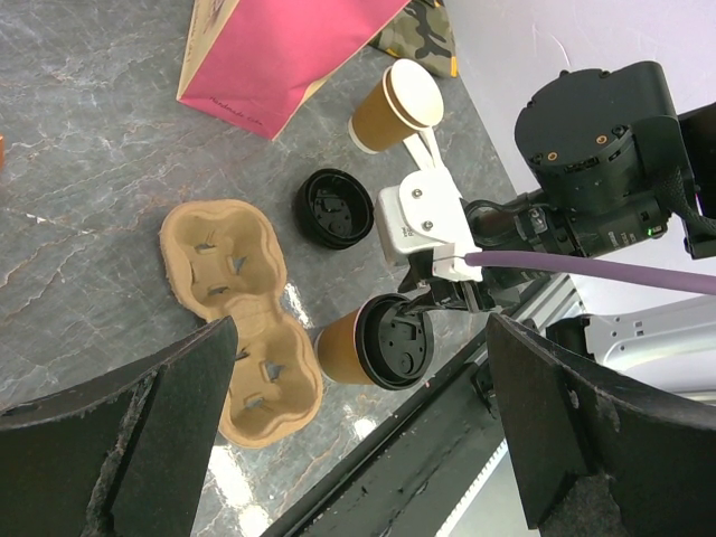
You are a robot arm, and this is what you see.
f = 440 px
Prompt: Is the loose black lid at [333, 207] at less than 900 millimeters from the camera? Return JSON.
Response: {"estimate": true}

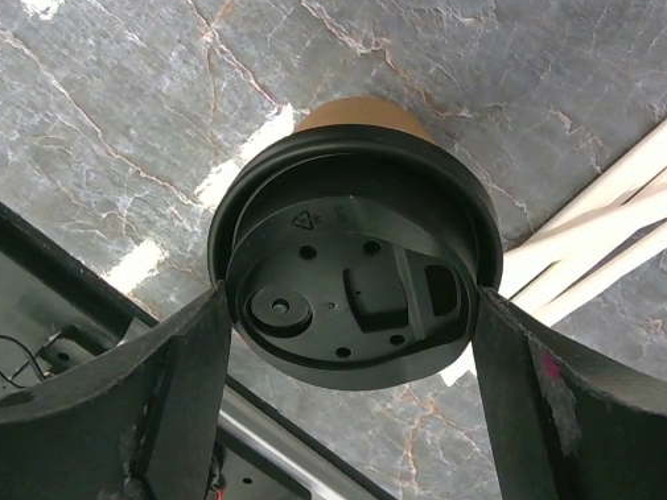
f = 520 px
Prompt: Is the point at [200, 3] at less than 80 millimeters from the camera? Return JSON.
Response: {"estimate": false}

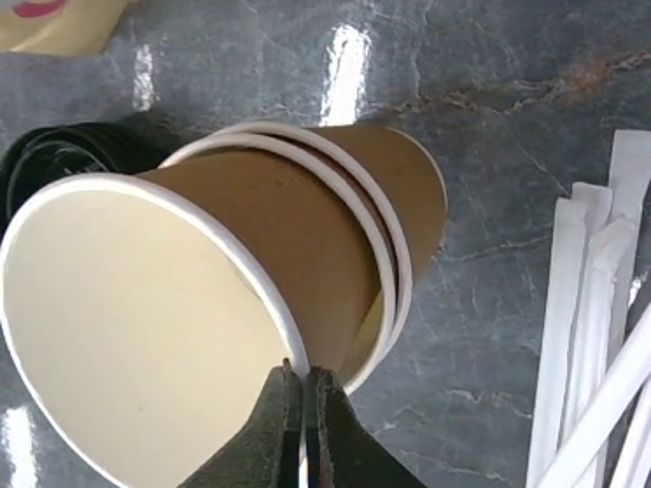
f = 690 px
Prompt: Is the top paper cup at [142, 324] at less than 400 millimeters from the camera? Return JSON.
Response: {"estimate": true}

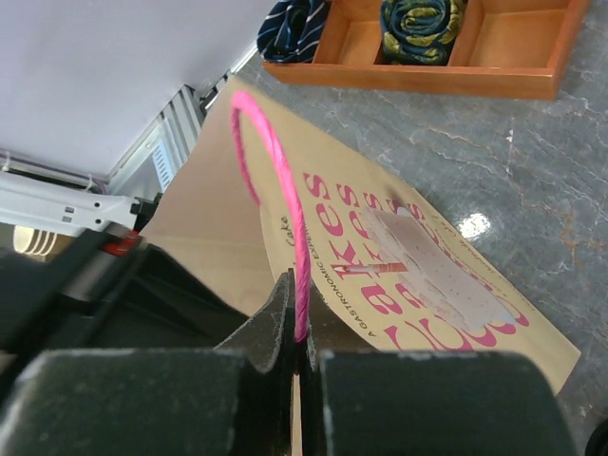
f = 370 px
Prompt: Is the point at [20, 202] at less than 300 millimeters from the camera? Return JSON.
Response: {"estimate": false}

